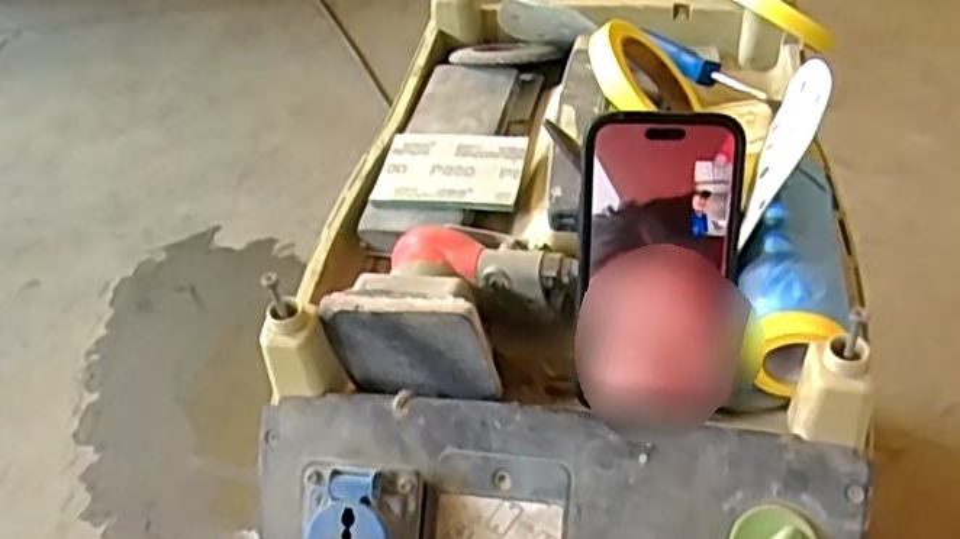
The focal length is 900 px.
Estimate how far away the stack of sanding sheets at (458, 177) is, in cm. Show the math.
Opposite edges: (382, 166), (522, 174)
Physical size across the view ≈ 9.8 cm
Apparent size = √((522 − 382)² + (174 − 166)²) = 140 px
Distance = focal length × physical size / apparent size = 900 × 9.8 / 140 = 63.0 cm
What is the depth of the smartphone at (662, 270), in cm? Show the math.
Opposite edges: (672, 113), (656, 431)
Physical size across the view ≈ 16.7 cm
Apparent size = √((672 − 656)² + (431 − 113)²) = 318 px
Distance = focal length × physical size / apparent size = 900 × 16.7 / 318 = 47.3 cm
